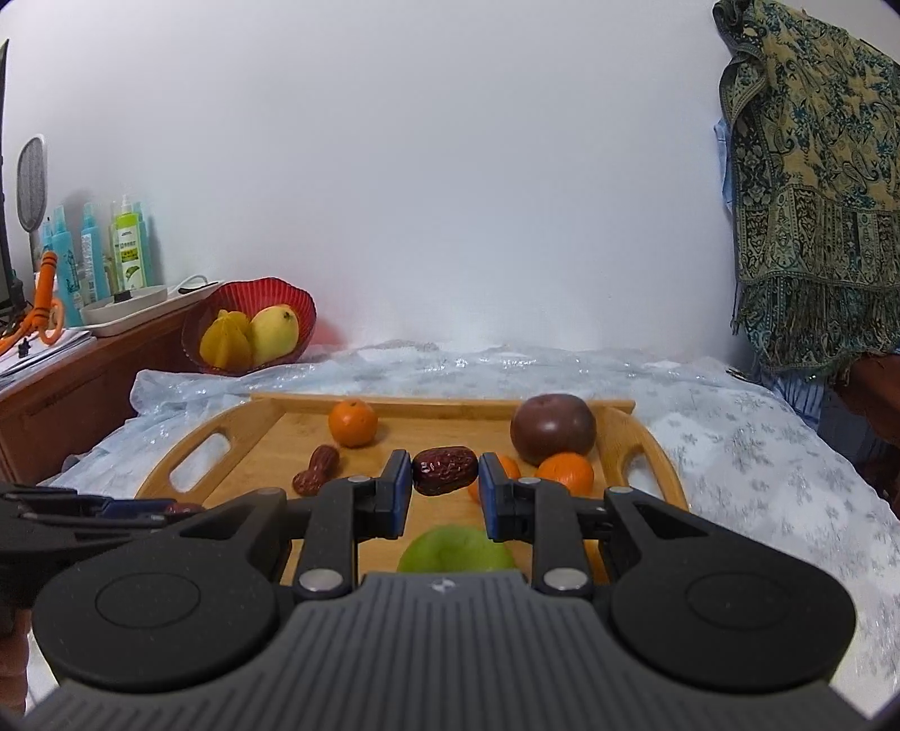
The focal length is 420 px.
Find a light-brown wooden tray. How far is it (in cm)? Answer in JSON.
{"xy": [273, 432], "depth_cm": 37.2}
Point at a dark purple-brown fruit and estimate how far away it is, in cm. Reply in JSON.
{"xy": [548, 425], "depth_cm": 29.2}
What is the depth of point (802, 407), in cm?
48.3
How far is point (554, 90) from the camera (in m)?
0.546
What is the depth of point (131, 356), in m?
0.478
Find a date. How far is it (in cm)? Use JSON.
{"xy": [442, 470], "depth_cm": 13.1}
